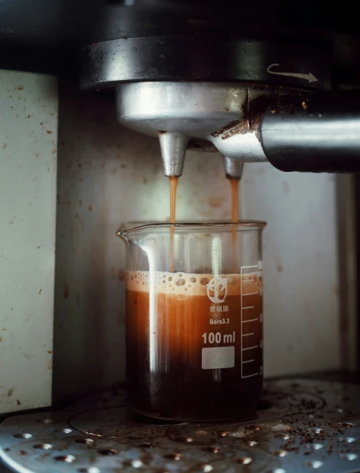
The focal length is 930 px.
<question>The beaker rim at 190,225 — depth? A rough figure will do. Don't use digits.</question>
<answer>thirty-three centimetres</answer>
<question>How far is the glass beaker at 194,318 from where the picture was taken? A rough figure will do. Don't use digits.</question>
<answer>thirty-three centimetres</answer>
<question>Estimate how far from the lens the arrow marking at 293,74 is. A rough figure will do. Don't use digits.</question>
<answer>thirty-two centimetres</answer>
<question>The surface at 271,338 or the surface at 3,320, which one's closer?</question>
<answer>the surface at 3,320</answer>
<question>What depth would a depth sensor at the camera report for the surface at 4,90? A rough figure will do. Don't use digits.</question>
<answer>thirty-four centimetres</answer>
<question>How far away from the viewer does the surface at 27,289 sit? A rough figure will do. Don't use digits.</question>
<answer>thirty-four centimetres</answer>
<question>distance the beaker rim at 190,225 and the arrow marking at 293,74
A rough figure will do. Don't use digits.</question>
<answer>six centimetres</answer>
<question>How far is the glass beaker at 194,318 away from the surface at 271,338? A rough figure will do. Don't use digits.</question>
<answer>ten centimetres</answer>
